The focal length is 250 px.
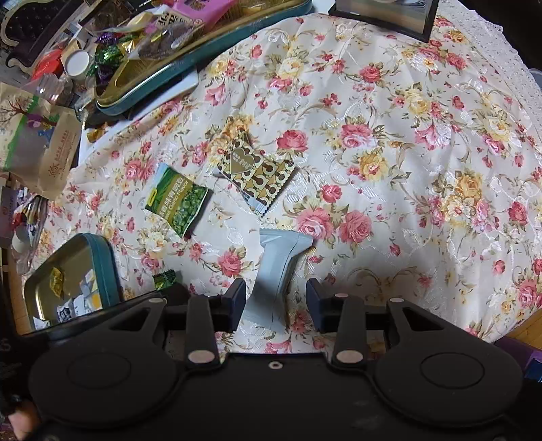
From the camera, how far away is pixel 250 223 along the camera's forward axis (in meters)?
0.22

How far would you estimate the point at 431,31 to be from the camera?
0.19 m

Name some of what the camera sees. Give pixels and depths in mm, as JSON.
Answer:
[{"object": "grey-white packet", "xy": [276, 267], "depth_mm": 185}, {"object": "larger teal tray", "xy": [175, 64], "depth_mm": 225}, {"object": "pea packet", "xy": [175, 198], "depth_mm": 229}]

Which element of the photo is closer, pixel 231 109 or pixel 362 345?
pixel 362 345

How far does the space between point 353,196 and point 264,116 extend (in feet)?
0.38

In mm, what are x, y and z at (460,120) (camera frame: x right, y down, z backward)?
(172, -96, -178)

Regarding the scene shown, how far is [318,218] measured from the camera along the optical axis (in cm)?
20.4

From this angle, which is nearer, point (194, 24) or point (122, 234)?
point (194, 24)

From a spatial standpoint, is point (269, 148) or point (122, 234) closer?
point (269, 148)

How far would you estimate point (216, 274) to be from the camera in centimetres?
21.9

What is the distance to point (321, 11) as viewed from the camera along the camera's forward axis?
0.24 metres

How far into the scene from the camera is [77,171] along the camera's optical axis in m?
0.26

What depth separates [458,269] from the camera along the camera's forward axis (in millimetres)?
164

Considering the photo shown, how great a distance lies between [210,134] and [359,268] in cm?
19.1

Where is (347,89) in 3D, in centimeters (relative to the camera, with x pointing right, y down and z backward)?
(6.7, -12.7, -21.1)

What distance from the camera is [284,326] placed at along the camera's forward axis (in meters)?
0.19

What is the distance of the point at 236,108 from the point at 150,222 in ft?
0.49

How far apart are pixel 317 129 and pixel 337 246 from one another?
0.10 meters
